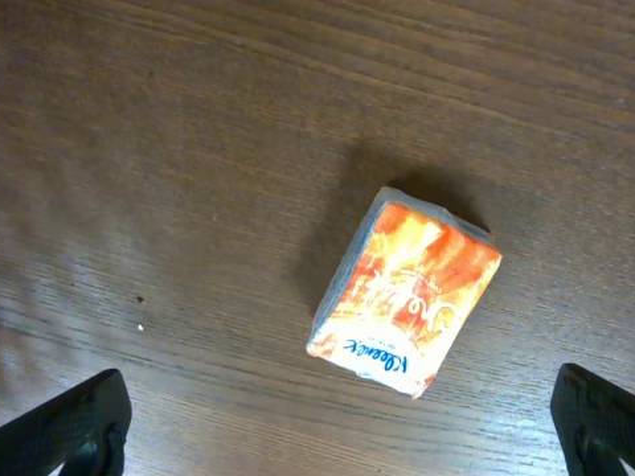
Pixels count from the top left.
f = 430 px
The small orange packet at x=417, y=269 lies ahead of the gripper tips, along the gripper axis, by 2.9 in.
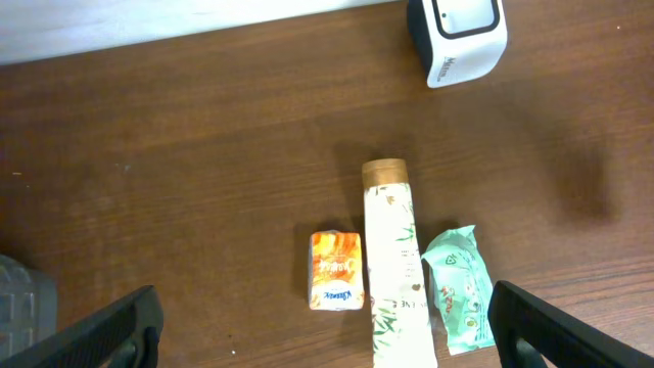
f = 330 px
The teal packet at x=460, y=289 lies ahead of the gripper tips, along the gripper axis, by 6.6 in.
